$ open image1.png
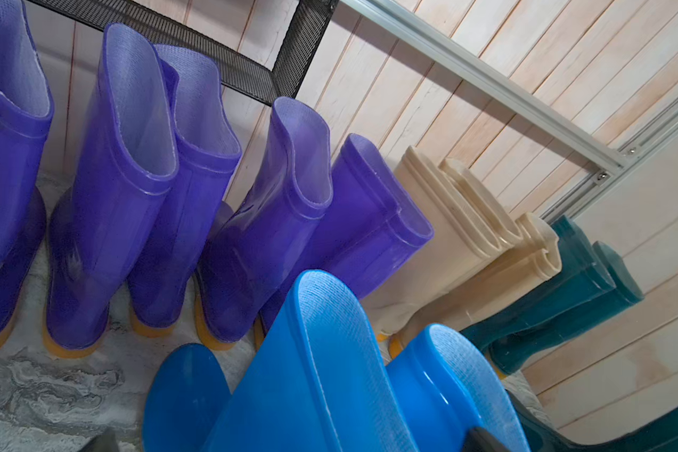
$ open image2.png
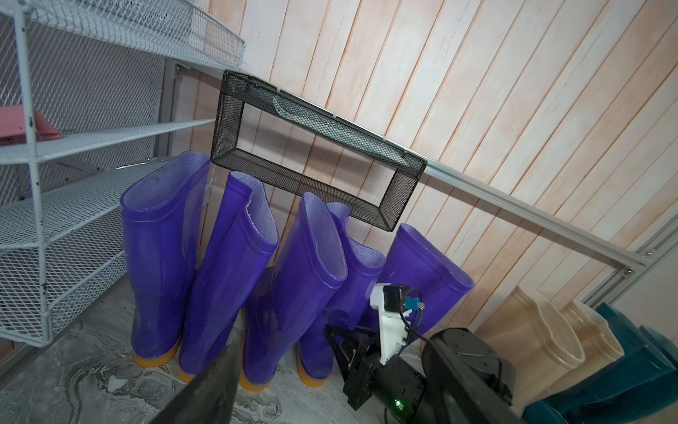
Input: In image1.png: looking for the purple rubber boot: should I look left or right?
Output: left
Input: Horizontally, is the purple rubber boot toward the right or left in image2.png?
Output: left
